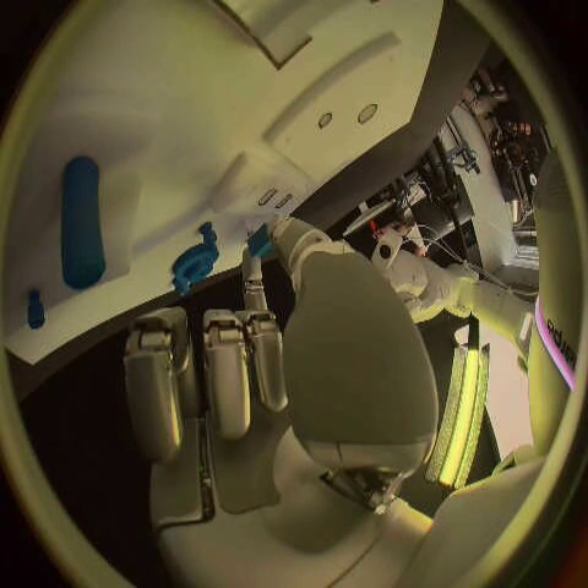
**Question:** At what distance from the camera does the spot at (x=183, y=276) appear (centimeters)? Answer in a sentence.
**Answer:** The distance between the lens and the spot at (x=183, y=276) is 18.3 cm.

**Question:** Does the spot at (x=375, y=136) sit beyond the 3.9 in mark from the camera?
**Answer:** Yes

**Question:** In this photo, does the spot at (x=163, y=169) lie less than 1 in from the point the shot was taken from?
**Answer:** No

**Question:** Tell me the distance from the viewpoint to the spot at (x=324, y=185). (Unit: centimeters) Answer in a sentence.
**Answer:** The range from the camera to the spot at (x=324, y=185) is 24.2 cm.

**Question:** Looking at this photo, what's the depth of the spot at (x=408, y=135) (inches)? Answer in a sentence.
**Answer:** From the lens, the spot at (x=408, y=135) is about 7.6 in away.

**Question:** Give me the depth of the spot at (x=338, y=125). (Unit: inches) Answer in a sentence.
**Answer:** From the lens, the spot at (x=338, y=125) is about 4.3 in away.

